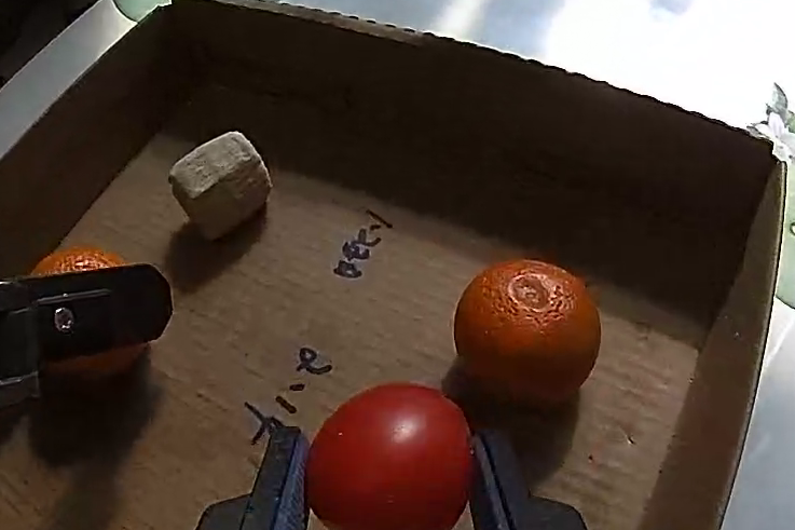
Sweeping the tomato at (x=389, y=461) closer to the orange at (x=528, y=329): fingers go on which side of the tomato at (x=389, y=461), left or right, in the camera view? left
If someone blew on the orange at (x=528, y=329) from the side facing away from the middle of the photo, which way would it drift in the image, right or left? left
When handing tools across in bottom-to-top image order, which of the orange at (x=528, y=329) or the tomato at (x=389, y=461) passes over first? the tomato
